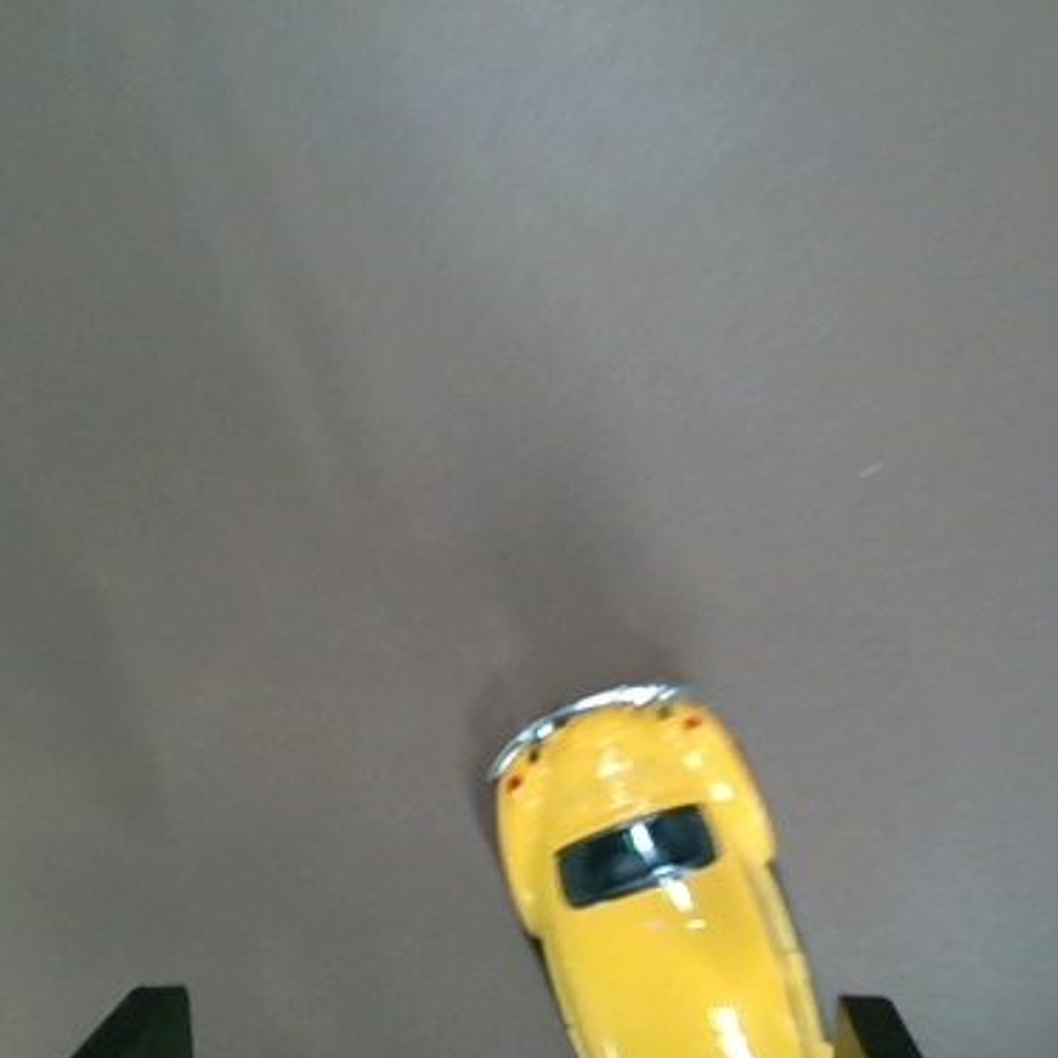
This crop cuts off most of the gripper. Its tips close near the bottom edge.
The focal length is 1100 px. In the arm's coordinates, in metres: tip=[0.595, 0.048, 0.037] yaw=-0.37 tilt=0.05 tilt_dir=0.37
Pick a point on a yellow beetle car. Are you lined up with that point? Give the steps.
Yellow beetle car: at (629, 813)
Going straight down, the gripper lands at: (526, 926)
Offset right in the image ≈ 0.017 m
Offset up in the image ≈ 0.028 m
Image right, in the arm's axes = (cos(yaw), sin(yaw)) = (cos(-0.37), sin(-0.37)) = (0.932, -0.362)
Image up, in the arm's axes = (-sin(yaw), cos(yaw)) = (0.362, 0.932)
Move = offset right * image right + offset up * image up = 0.017 * (0.932, -0.362) + 0.028 * (0.362, 0.932) = (0.026, 0.020) m
Target = tip + move = (0.595, 0.048) + (0.026, 0.020) = (0.621, 0.068) m
Distance to move = sqrt(0.026^2 + 0.020^2) = 0.033 m
Lined up (within 0.02 m)? 0.033 >= 0.02, so no
